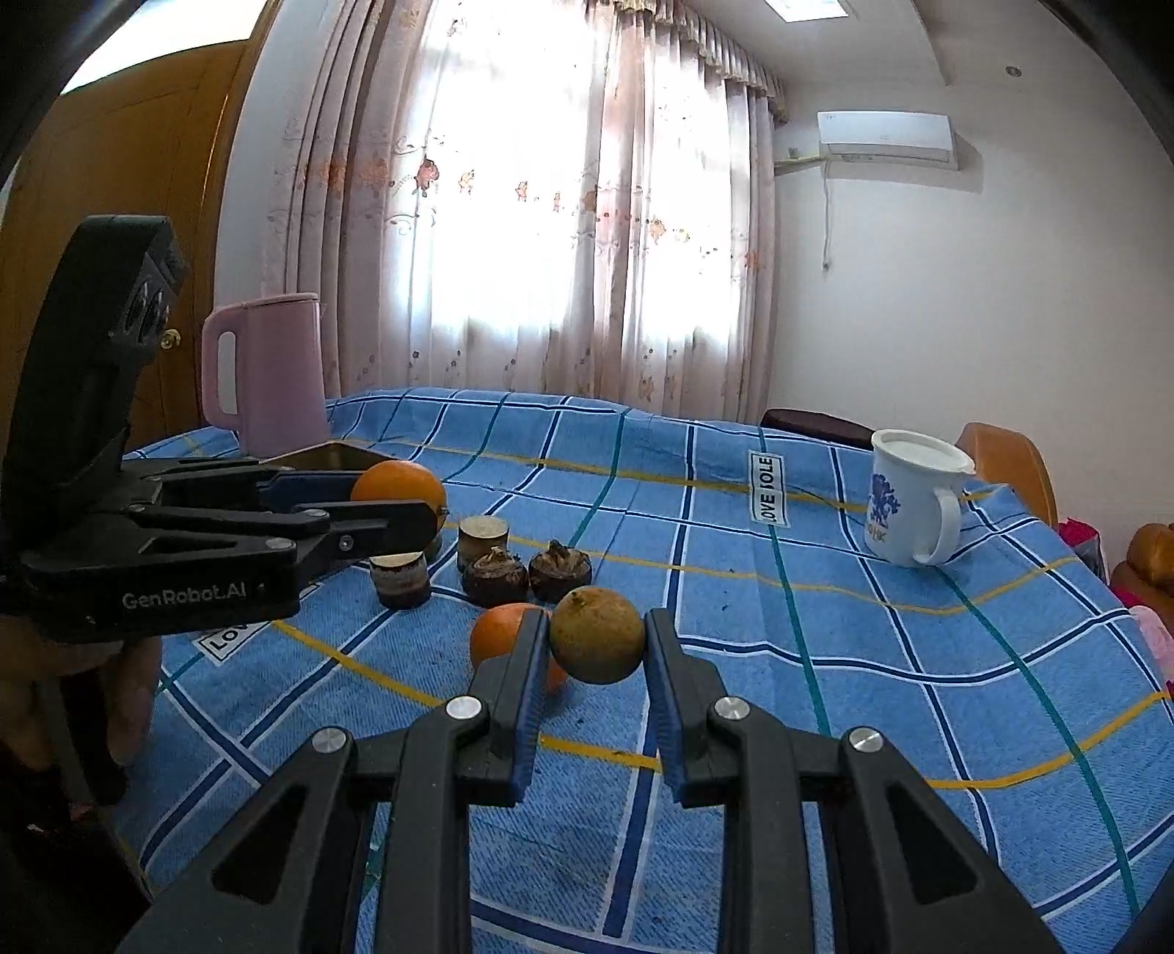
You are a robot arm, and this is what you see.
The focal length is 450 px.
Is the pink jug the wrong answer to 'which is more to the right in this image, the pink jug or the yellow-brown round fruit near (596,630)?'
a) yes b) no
a) yes
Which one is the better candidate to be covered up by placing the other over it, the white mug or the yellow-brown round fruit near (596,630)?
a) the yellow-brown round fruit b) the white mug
a) the yellow-brown round fruit
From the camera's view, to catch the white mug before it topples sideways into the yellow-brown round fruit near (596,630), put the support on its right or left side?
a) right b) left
b) left
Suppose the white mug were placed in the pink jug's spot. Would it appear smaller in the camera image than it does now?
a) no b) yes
b) yes
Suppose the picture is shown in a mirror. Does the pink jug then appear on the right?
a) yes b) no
a) yes
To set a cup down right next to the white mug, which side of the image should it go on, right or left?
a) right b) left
a) right
